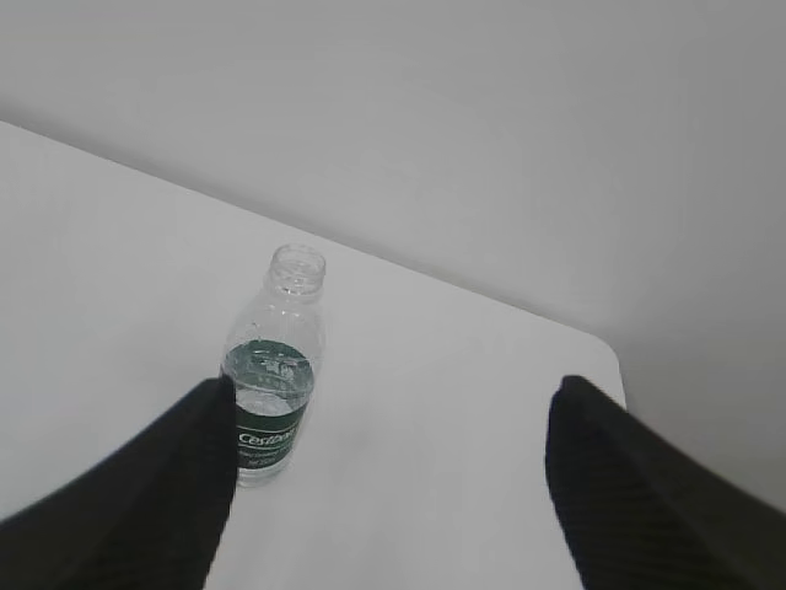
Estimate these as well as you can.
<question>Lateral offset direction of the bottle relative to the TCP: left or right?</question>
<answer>left</answer>
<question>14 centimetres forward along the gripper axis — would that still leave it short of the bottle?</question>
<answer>yes</answer>
